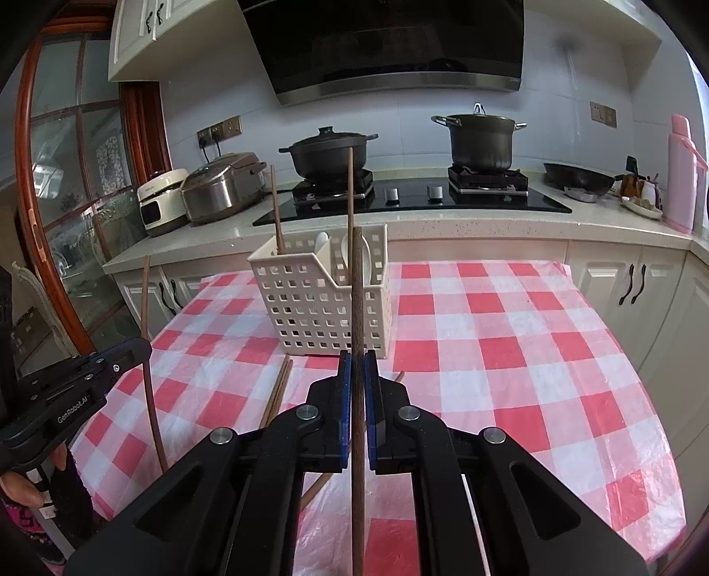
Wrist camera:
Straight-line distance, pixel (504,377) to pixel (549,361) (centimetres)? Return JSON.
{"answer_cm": 7.3}
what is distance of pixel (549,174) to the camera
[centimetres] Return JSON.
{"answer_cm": 76.1}
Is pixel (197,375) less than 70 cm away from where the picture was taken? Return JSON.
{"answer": true}
